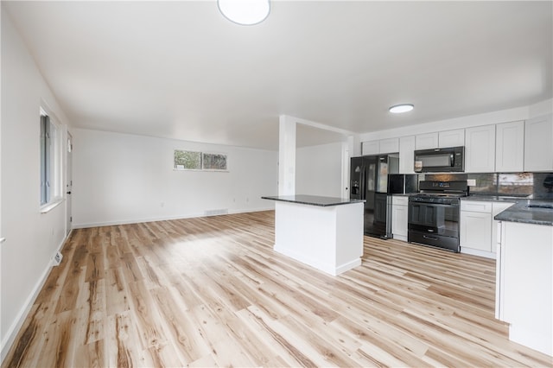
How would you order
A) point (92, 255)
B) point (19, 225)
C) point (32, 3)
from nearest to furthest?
point (32, 3) < point (19, 225) < point (92, 255)

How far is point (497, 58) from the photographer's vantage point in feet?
6.91

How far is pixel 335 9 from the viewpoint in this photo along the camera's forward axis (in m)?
1.54

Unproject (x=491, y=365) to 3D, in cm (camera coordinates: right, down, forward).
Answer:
(137, 116, 142)

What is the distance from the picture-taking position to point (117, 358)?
145cm

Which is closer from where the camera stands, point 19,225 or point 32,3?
point 32,3

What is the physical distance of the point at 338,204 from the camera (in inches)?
105

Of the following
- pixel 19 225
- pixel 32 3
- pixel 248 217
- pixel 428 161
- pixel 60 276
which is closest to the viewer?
pixel 32 3

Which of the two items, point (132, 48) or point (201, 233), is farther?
point (201, 233)

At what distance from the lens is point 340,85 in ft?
9.01

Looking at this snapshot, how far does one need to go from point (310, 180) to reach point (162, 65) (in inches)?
244

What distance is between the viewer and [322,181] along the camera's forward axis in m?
7.48

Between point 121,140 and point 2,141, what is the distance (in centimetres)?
478

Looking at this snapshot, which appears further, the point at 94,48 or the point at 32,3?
the point at 94,48

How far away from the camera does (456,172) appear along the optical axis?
398 centimetres

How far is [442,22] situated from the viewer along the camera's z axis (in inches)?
64.9

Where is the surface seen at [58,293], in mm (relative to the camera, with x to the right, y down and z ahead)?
(-2242, 1123, 2293)

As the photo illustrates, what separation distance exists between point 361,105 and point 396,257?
240 cm

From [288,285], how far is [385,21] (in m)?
2.59

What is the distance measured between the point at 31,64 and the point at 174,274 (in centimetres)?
261

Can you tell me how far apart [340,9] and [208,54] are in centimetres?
124

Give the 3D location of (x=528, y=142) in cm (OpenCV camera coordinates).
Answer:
(375, -61, 332)

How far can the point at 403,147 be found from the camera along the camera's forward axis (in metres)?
4.63
